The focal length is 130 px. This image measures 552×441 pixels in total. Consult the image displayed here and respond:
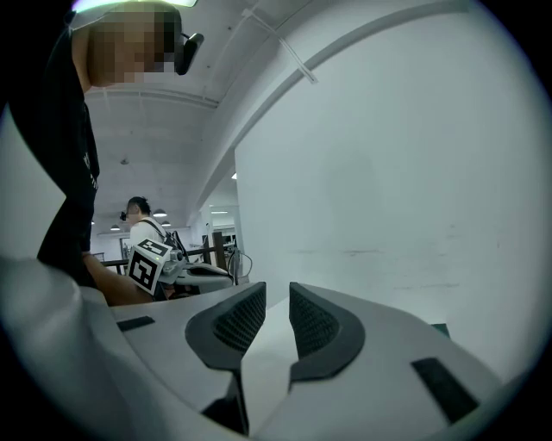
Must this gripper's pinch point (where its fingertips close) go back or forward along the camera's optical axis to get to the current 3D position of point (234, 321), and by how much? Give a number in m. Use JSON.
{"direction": "back", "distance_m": 0.038}

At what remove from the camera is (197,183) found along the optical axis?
2.936m

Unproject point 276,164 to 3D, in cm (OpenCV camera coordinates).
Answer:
(-0.5, -35.0, 81.8)

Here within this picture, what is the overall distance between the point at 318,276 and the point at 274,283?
15.94 inches

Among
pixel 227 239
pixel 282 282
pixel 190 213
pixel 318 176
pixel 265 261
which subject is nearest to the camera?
pixel 318 176

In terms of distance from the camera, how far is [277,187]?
0.821 meters

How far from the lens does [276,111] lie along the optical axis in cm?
78.6

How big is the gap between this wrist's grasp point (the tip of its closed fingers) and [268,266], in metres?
0.885

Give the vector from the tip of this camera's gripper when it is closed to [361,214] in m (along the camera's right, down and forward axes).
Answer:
(0.340, -0.066, 0.352)

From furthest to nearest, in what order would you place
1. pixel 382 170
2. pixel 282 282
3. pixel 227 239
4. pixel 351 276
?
pixel 227 239 → pixel 282 282 → pixel 351 276 → pixel 382 170

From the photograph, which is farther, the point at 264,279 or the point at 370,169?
the point at 264,279

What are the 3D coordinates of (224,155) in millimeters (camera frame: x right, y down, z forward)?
(-630, -755, 1413)

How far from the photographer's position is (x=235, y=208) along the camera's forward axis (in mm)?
5079

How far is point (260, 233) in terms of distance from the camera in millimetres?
997

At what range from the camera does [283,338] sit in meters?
0.406

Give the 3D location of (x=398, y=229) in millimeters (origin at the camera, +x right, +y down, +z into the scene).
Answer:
(424, 40, 358)

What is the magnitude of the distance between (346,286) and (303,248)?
0.941 feet

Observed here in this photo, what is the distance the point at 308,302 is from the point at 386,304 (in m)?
0.579

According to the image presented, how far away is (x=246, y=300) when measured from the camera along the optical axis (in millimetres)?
83

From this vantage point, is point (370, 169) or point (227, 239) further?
point (227, 239)

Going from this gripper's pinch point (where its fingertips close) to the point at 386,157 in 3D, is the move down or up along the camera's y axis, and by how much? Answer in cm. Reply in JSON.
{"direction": "up", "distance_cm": 27.7}

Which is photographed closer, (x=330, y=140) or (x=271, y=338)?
(x=271, y=338)

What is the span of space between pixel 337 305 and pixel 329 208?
1.790 feet

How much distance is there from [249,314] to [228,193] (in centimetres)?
516.8

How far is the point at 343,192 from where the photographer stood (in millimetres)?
511

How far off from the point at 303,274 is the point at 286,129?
88.5cm

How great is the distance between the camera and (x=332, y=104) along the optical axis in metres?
0.490
